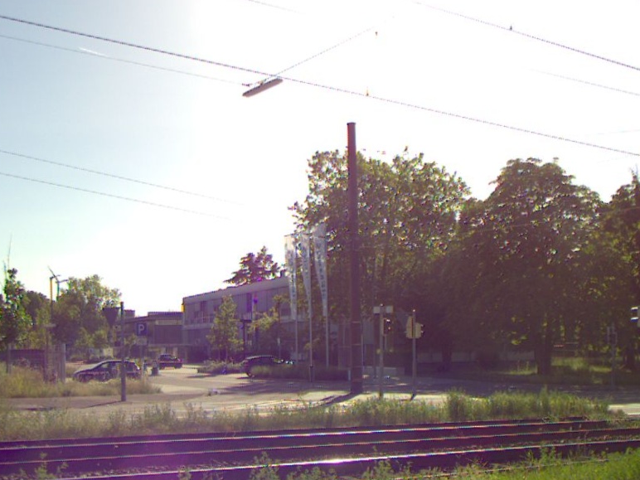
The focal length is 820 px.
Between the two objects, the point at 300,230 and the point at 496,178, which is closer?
the point at 496,178

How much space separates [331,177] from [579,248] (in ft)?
91.2

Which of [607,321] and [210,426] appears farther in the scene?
[607,321]

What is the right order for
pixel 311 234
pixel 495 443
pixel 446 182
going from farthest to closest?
pixel 446 182 → pixel 311 234 → pixel 495 443

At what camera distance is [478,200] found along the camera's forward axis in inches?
2008

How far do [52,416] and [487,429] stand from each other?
291 inches

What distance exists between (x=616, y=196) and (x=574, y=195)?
2.99m

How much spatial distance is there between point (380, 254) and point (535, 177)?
619 inches

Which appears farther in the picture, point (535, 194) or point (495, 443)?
point (535, 194)

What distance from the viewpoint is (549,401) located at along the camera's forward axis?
19114 mm

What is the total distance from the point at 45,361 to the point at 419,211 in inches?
1304

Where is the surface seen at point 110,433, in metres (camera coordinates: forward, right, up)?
(12.44, -3.32, -2.92)

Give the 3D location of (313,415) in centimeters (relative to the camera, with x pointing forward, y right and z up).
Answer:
(1532, -13, -320)

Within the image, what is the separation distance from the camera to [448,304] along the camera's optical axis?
50562 millimetres

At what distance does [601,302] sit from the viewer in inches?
1869

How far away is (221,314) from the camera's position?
70.6m

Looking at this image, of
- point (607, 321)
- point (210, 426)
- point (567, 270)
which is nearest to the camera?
point (210, 426)

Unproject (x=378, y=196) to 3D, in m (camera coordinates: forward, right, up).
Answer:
(61.56, 4.11, 2.97)

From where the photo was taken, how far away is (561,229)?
158 ft

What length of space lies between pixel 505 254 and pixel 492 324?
13.2 feet

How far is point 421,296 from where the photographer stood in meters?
59.6

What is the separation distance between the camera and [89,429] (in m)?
12.3

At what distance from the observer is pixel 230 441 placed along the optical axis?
12.8m
